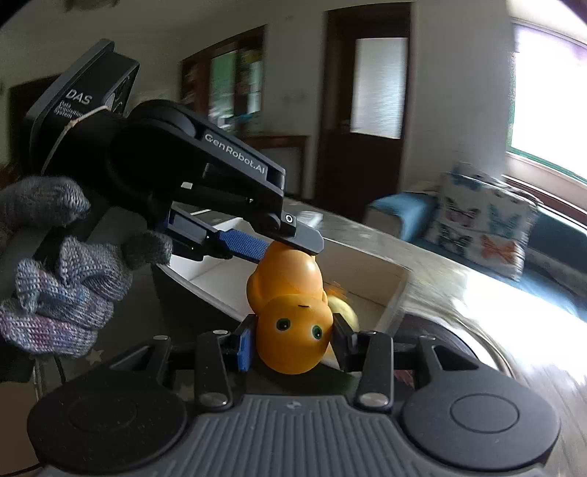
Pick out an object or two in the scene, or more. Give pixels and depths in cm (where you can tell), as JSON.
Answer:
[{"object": "white box", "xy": [398, 284]}, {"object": "butterfly cushion", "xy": [481, 224], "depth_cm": 124.6}, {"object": "orange rubber duck", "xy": [292, 319], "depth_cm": 11.5}]

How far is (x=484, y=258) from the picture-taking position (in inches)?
46.95

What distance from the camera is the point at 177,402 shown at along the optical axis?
5.2cm

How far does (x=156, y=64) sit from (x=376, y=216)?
4.44 m

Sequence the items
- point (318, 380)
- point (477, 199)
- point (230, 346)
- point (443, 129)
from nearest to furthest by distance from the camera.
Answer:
point (230, 346)
point (318, 380)
point (477, 199)
point (443, 129)

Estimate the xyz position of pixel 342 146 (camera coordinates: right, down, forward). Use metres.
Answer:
(0.447, -1.002, 2.371)

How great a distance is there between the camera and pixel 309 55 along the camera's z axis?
2.09m

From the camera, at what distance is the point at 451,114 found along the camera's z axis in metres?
1.48

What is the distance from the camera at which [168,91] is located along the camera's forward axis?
3634 mm

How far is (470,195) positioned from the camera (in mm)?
1286

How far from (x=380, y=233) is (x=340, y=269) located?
27.4 cm

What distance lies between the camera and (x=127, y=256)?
12.8cm

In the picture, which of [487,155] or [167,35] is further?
[167,35]

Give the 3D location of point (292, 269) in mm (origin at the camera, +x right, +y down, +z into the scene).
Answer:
(-1, 8, 149)

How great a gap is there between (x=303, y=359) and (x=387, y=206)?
49.61 inches

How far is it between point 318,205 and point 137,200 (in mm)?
2585

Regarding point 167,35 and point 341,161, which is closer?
point 341,161

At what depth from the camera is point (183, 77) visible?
3652mm
